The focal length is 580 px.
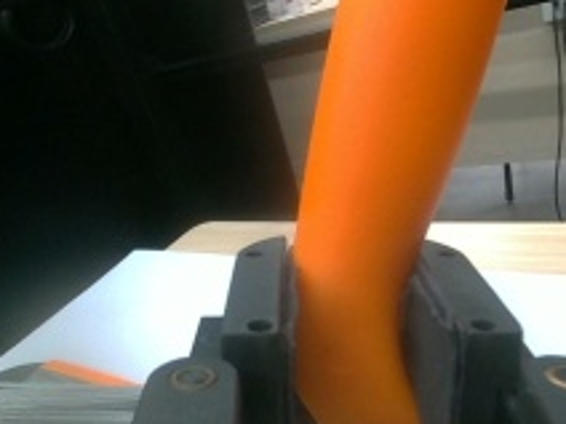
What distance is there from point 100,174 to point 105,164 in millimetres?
31

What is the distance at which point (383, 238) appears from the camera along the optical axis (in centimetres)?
8.7

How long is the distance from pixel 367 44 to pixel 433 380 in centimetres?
4.8

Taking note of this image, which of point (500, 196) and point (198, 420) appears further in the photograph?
point (500, 196)

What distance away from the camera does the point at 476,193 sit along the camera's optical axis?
75.74 inches

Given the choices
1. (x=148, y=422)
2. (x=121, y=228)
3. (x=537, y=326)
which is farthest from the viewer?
(x=121, y=228)

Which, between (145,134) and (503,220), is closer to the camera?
(145,134)

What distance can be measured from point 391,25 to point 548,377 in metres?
0.050

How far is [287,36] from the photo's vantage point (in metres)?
1.269

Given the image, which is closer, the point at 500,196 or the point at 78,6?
the point at 78,6

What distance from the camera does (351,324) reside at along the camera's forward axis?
9.0 centimetres

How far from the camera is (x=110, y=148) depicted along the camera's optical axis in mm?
1427

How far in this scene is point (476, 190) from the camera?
1945 mm

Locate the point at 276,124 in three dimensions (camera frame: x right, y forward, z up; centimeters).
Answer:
(-1.6, 143.1, 21.2)

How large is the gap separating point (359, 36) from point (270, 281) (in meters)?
0.038

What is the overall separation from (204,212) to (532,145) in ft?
2.701

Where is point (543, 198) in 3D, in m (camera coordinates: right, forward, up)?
(0.782, 1.732, 0.039)

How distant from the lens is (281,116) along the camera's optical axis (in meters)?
1.723

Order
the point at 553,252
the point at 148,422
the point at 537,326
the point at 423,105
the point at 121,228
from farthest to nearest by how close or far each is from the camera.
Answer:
1. the point at 121,228
2. the point at 553,252
3. the point at 537,326
4. the point at 423,105
5. the point at 148,422

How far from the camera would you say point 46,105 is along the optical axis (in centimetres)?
130.7

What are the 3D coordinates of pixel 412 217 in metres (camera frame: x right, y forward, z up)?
(0.019, 0.087, -0.001)

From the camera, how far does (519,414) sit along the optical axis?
2.64 inches

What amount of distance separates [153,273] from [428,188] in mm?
539
